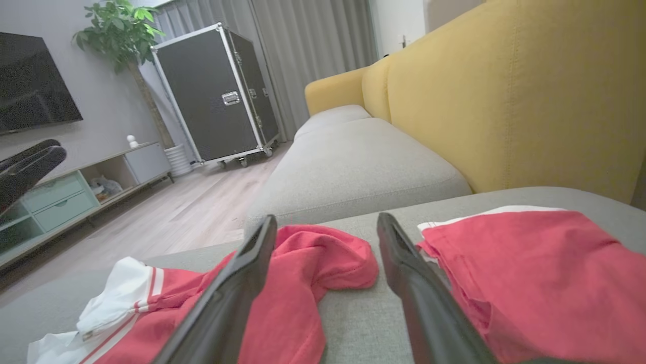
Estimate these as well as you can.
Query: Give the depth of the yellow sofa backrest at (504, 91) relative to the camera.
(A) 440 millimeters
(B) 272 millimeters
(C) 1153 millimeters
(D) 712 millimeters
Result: A
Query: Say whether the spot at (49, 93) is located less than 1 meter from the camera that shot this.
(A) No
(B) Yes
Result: A
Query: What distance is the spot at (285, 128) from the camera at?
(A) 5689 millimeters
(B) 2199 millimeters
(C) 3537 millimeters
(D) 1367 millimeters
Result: C
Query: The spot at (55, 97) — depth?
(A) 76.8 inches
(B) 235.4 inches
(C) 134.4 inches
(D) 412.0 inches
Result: A
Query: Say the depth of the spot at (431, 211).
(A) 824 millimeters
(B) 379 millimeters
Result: B
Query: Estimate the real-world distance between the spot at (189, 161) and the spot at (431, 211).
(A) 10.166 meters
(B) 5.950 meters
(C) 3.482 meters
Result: C
